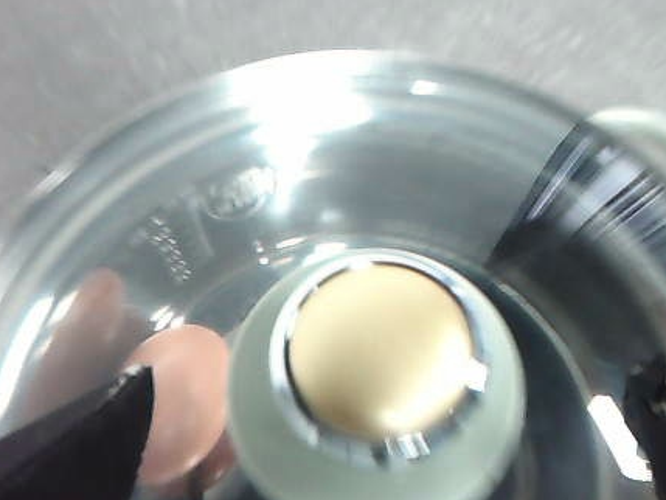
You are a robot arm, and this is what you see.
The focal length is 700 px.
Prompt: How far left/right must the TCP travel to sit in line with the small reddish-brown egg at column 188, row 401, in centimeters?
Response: 7.6 centimeters to the left.

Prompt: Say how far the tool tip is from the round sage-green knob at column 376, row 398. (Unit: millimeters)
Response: 22 millimeters.

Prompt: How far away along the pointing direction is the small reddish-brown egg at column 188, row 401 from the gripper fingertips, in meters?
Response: 0.111 meters.

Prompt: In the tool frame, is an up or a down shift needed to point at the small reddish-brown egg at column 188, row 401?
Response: Down.

